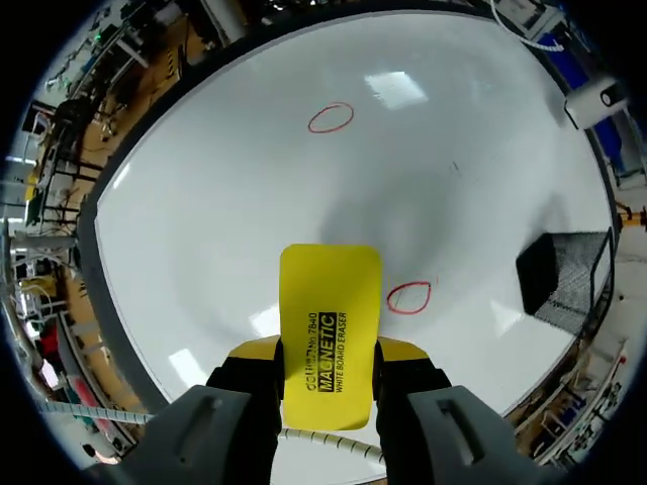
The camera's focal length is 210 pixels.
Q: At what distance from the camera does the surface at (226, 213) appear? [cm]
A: The surface at (226, 213) sits about 16.6 centimeters away.
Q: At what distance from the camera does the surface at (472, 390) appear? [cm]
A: The surface at (472, 390) sits about 15.2 centimeters away.
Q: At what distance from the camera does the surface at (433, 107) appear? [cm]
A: The surface at (433, 107) sits about 15.1 centimeters away.
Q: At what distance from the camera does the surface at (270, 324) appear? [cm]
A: The surface at (270, 324) sits about 16.6 centimeters away.
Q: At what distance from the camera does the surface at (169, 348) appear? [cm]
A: The surface at (169, 348) sits about 17.6 centimeters away.
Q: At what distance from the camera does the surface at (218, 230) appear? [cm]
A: The surface at (218, 230) sits about 16.7 centimeters away.
